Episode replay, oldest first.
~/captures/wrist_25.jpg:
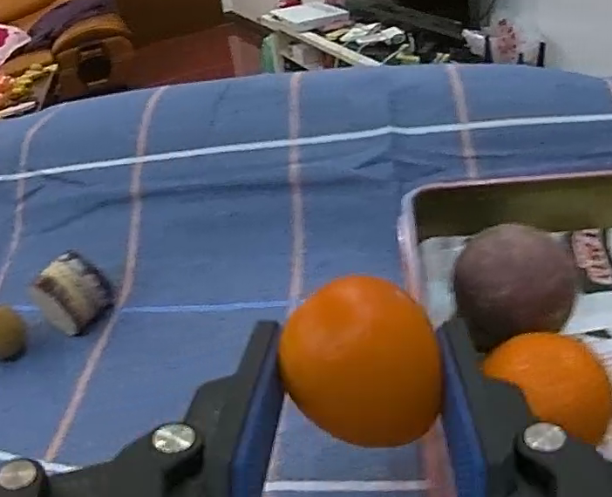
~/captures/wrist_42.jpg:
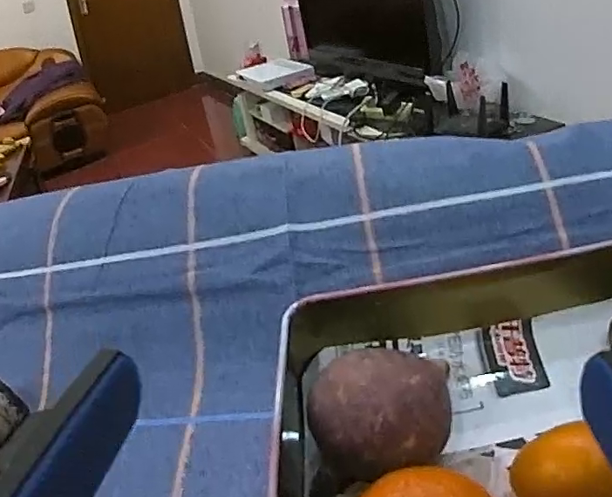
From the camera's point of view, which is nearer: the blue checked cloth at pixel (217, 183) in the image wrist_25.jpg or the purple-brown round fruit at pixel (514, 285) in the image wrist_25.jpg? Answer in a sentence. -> The closer one is the purple-brown round fruit.
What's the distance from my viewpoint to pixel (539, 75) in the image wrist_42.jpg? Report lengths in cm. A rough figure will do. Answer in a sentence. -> Pixel (539, 75) in the image wrist_42.jpg sits about 125cm away.
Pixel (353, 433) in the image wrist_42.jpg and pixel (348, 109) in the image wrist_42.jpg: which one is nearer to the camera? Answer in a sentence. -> Pixel (353, 433) in the image wrist_42.jpg is closer.
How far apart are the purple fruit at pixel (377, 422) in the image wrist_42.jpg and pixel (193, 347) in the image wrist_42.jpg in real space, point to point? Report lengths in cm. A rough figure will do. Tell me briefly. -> approx 12cm
